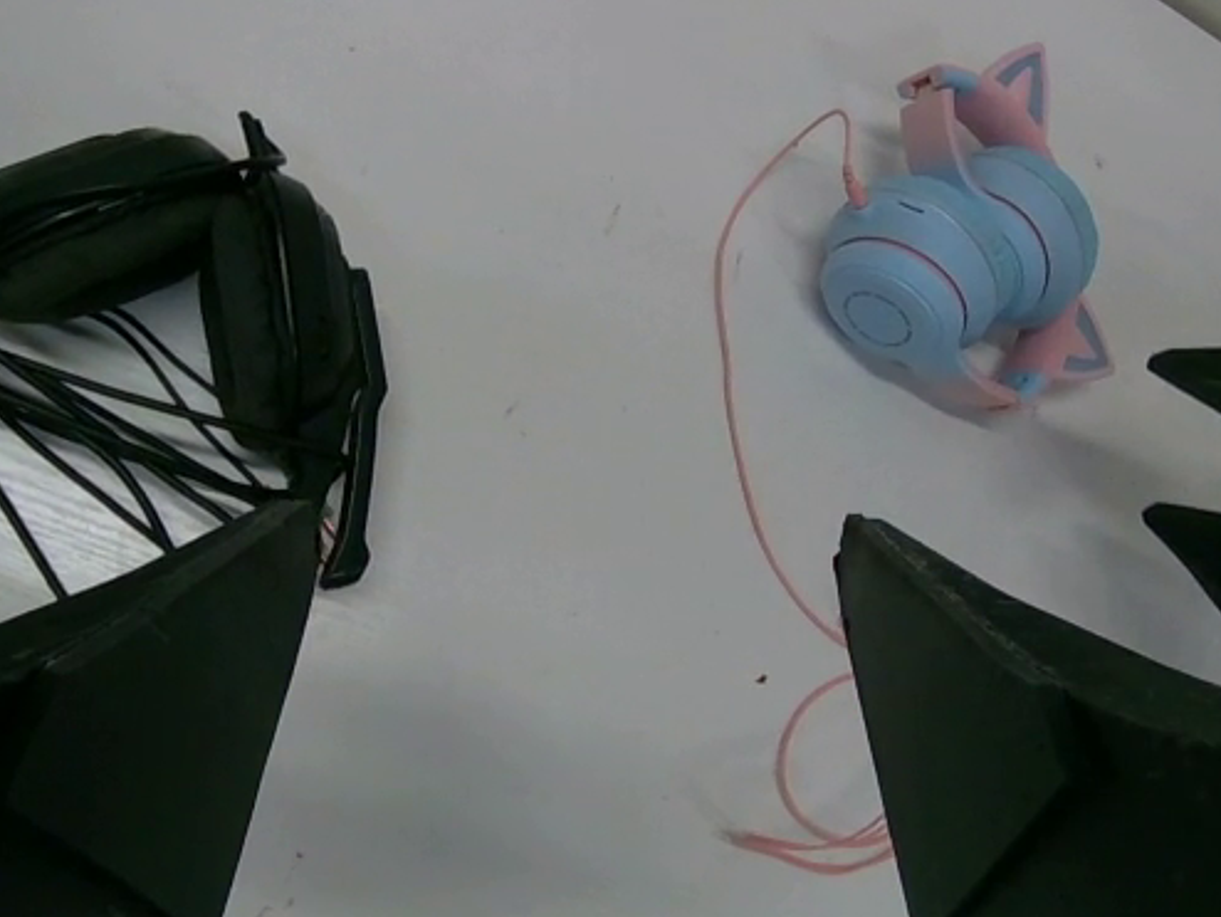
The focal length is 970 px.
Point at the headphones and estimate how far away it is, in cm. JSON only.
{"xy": [965, 250], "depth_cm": 41.4}
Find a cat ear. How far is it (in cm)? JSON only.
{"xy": [1019, 72], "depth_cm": 47.5}
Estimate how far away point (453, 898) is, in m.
0.356
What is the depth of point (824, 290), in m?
0.449
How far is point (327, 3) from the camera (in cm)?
40.8
